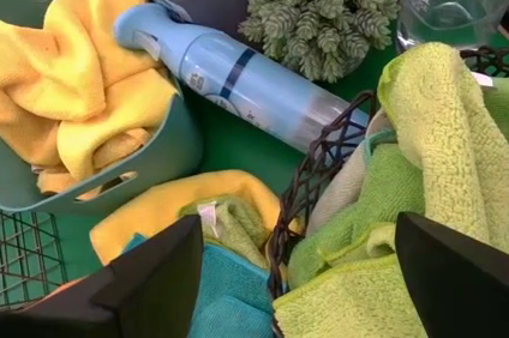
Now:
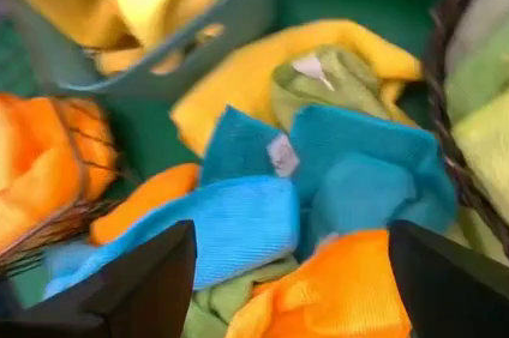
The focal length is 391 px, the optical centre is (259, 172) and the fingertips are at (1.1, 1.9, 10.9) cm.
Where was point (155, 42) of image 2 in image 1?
[82, 175]
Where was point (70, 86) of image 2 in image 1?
out of view
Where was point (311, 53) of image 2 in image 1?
[212, 200]
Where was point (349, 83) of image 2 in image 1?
[234, 232]
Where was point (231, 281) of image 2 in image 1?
out of view
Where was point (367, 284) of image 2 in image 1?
out of view
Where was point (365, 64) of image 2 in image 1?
[257, 215]
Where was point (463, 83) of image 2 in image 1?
[298, 260]
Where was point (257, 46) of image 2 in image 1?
[173, 185]
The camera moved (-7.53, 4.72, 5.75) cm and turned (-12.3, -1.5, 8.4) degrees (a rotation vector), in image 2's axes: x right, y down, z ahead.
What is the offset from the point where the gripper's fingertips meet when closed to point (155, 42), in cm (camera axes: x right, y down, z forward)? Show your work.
In image 1: (82, 175)
Lens distortion: small
With the camera's turn undone = (82, 175) rotated by (12.3, 1.5, -8.4) degrees = (88, 116)
Shift in y = 116 - 42 = 74 px
Pixels from centre = 116 - 172 = -56 px
Depth = (focal length * move down - pixels from centre * move ahead) / shift = (391 * 4.72 - (-56) * 5.75) / 74 = (1845.52 - (-322)) / 74 = 2167.52 / 74 = 29.3 cm
Right of the camera = (x - centre x) * depth / focal length = (155 - 259) * 29.3 / 391 = -7.8 cm
Down from the camera = (y - centre y) * depth / focal length = (42 - 172) * 29.3 / 391 = -9.7 cm
From the fingertips = (right, down, depth) - fingertips = (-7.8, -9.7, 29.3) - (1.1, 1.9, 10.9) = (-8.9, -11.6, 18.4) cm
Between the fingers? no
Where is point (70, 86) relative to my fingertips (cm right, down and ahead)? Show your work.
In image 1: out of view, so can't triangulate
Depth by eye ~ 26.8 cm
Right of the camera = (x - centre x) * depth / focal length = (70 - 259) * 26.8 / 391 = -13.0 cm
Down from the camera = (y - centre y) * depth / focal length = (86 - 172) * 26.8 / 391 = -5.9 cm
From the fingertips = (right, down, depth) - fingertips = (-13.0, -5.9, 26.8) - (1.1, 1.9, 10.9) = (-14.1, -7.8, 15.9) cm
Between the fingers? no
